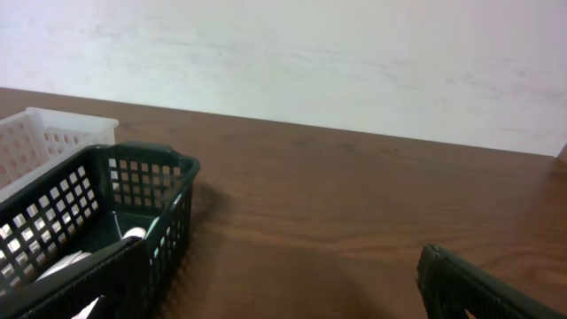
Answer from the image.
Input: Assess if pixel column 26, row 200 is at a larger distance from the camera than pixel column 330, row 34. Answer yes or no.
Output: No
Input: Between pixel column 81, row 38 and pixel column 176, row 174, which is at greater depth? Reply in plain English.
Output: Pixel column 81, row 38 is the farther one.
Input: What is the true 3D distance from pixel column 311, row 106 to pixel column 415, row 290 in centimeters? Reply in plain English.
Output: It comes to 39.1 centimetres.
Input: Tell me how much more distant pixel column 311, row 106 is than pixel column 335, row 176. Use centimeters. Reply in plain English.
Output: 13.1 centimetres more distance.
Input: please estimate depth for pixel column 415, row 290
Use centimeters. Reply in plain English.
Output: It's roughly 29.3 centimetres from the lens.
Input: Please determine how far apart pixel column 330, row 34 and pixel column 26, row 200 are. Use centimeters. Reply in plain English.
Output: My estimate is 48.5 centimetres.
